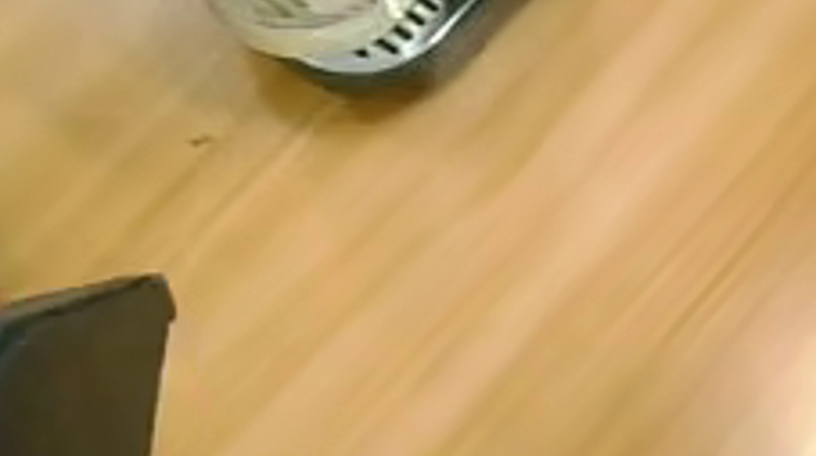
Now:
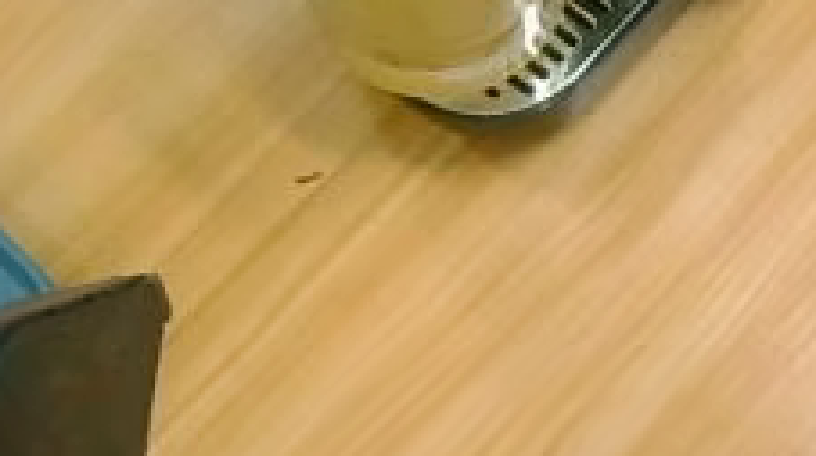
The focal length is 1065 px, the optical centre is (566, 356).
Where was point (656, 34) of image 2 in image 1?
[513, 5]
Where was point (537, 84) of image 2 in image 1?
[403, 45]
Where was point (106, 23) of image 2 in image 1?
[11, 9]
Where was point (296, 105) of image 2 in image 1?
[189, 78]
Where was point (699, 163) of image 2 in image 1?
[556, 119]
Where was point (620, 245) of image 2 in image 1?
[486, 193]
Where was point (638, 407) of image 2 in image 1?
[504, 333]
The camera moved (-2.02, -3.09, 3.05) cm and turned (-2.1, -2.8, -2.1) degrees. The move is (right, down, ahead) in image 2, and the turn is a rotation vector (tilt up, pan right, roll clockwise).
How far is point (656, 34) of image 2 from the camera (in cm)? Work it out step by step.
In image 1: (513, 5)
Lens distortion: small
Corrected for the turn = (513, 5) rotated by (2.1, 2.8, 2.1) degrees = (579, -39)
Parallax in x = 579 − 656 = -77 px
Pixels from centre = 579 − 566 = 13 px
Depth = (focal length × move right − pixels from centre × move ahead) ÷ parallax = (1065 × (-2.02) − 13 × 3.05) ÷ (-77) = (-2151.3 − 39.65) ÷ (-77) = -2190.95 ÷ (-77) = 28.5 cm
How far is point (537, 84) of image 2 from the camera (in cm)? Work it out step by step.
In image 1: (403, 45)
Lens distortion: small
Corrected for the turn = (403, 45) rotated by (2.1, 2.8, 2.1) degrees = (467, -1)
Parallax in y = -1 − 84 = -85 px
Pixels from centre = -1 − 356 = -357 px
Depth = (focal length × move down − pixels from centre × move ahead) ÷ parallax = (1065 × (-3.09) − (-357) × 3.05) ÷ (-85) = (-3290.85 − (-1088.85)) ÷ (-85) = -2202 ÷ (-85) = 25.9 cm
